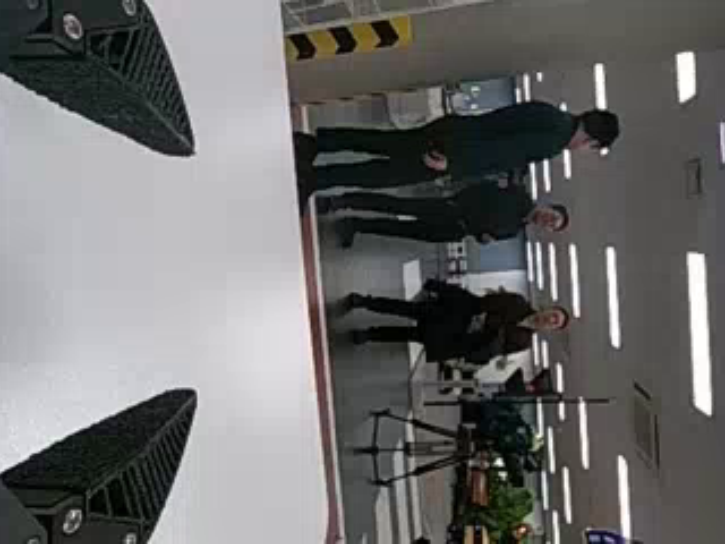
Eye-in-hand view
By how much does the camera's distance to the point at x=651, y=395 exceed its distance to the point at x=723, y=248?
My estimate is 167 cm.

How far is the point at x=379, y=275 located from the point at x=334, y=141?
Just about 236 cm.

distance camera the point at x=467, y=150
It's 260 cm away.

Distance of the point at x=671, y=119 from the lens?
401 cm.

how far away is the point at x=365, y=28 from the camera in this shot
Estimated at 212 cm.

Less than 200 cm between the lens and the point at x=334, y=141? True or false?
False.

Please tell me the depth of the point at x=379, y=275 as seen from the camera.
509 cm, roughly.

